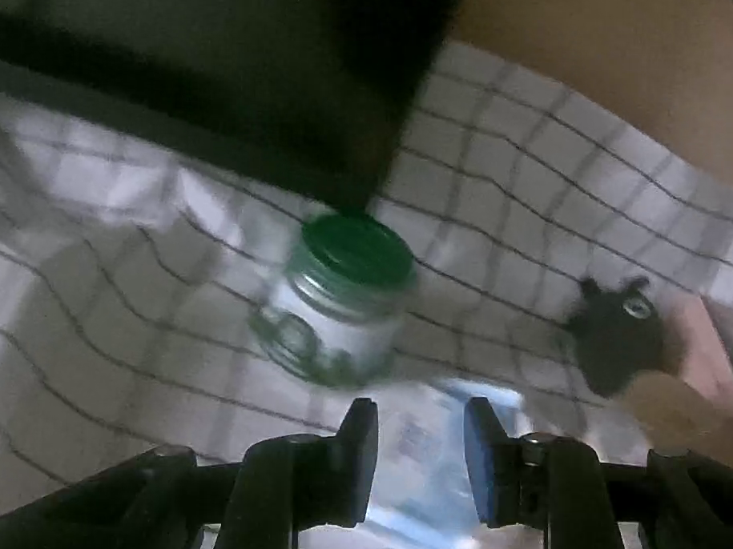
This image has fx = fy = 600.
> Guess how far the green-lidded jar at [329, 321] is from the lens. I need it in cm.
approx. 29.5 cm
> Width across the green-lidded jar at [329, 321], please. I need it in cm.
approx. 6.7 cm
